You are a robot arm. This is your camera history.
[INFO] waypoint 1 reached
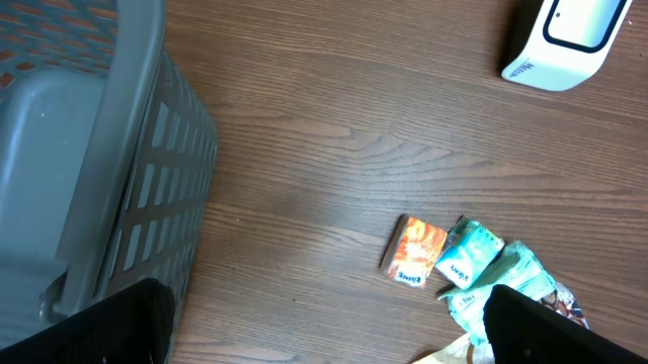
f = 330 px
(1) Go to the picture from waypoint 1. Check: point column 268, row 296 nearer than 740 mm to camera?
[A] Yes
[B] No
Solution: A
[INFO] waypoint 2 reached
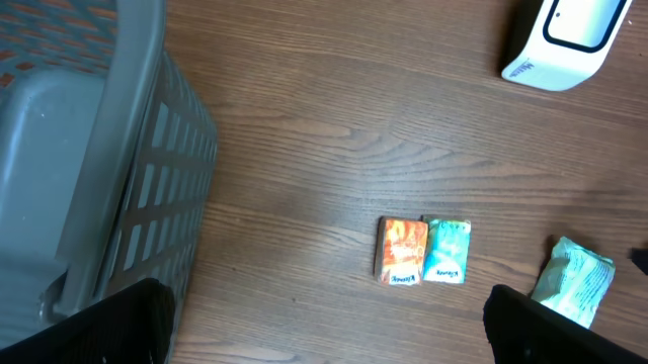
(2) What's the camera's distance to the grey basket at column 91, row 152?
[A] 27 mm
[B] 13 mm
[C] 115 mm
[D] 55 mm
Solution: C
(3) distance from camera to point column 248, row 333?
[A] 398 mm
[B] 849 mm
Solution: A
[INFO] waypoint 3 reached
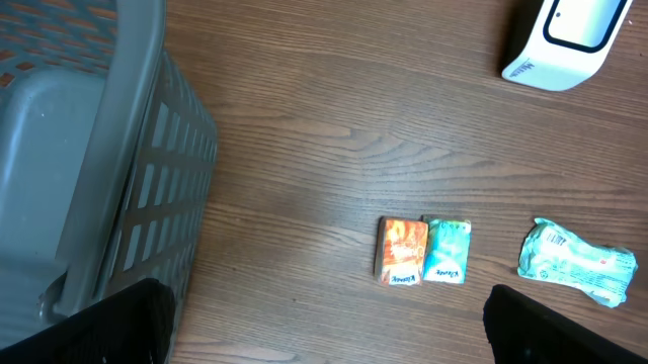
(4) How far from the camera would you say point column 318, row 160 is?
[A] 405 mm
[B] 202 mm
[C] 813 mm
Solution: A
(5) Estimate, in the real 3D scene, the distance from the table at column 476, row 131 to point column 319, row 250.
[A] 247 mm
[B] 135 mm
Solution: A
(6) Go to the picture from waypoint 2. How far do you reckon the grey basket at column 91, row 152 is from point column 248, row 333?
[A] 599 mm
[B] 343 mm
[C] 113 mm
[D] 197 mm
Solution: B
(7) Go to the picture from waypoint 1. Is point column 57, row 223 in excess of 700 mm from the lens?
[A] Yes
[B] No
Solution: B
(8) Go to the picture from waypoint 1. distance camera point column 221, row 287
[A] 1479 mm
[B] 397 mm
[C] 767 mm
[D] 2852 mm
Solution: B
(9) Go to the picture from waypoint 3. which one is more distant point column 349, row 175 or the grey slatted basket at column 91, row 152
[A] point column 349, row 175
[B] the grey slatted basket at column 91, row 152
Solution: A
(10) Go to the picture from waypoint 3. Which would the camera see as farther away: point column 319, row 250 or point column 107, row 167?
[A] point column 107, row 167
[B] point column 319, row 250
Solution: B
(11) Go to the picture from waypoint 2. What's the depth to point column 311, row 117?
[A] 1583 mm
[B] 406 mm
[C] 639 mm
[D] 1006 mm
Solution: B
